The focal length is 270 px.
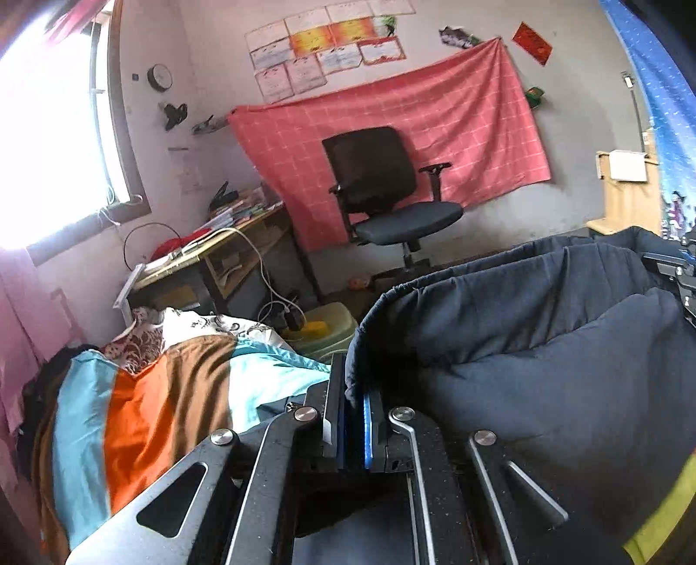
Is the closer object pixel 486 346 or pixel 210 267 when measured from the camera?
pixel 486 346

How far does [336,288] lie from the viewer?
1.848 metres

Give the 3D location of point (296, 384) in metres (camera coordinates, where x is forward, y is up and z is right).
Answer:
(0.301, -0.112, -0.064)

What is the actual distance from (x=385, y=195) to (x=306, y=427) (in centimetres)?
144.1

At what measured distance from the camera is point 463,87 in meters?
1.197

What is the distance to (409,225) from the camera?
106.8cm

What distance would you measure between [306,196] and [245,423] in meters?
1.427

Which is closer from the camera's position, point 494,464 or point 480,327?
point 494,464

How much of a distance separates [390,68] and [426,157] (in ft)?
2.138

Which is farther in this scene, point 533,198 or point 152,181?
point 533,198

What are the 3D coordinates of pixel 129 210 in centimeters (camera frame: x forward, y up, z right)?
(71.1, 30.6, -82.7)

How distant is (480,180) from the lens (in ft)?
4.830

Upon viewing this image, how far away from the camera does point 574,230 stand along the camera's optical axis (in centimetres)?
150.9

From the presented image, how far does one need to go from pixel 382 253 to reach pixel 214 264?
121.1 centimetres

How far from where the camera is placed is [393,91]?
1241 millimetres

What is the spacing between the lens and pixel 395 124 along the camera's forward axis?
133.1 centimetres

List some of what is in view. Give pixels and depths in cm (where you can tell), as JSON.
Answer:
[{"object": "pink checked cloth", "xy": [435, 108], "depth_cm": 127.9}, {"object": "pale green tub", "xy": [339, 319], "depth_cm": 87.3}, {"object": "dark navy padded jacket", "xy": [544, 348]}, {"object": "cluttered wooden desk", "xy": [226, 257], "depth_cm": 74.5}, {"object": "black office chair", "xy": [383, 196], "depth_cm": 138.2}]

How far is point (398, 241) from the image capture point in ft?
3.504
